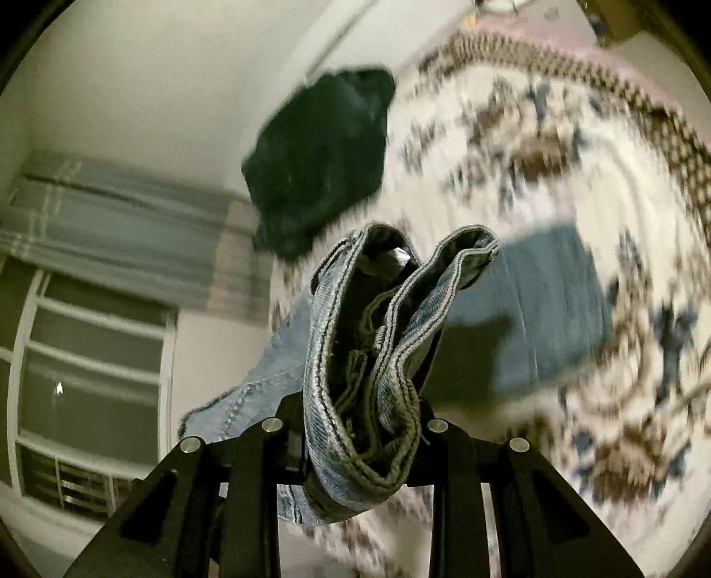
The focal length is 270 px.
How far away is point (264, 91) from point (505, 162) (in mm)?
1408

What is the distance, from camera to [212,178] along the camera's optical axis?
1.673m

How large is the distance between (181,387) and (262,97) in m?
1.756

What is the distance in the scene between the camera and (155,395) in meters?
1.229

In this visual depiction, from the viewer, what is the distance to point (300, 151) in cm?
105.2

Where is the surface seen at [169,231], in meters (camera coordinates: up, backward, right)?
(0.456, -1.445, -1.207)

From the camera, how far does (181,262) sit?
1435 millimetres

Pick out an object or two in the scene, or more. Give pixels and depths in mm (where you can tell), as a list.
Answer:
- waistband (369,356)
- window (89,365)
- dark folded garment (320,160): 1001 mm

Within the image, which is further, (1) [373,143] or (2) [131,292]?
(2) [131,292]

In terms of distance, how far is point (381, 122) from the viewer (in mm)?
983

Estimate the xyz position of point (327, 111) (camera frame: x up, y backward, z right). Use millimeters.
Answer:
(841, -1001, -120)

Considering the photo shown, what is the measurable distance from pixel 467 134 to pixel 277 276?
123.4 centimetres

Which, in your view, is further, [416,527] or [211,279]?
[211,279]

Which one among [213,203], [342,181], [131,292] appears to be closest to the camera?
[342,181]

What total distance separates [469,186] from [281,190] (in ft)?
2.769

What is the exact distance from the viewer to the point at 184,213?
1.544 metres

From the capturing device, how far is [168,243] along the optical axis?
4.657ft

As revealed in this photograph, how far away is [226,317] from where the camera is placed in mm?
1595
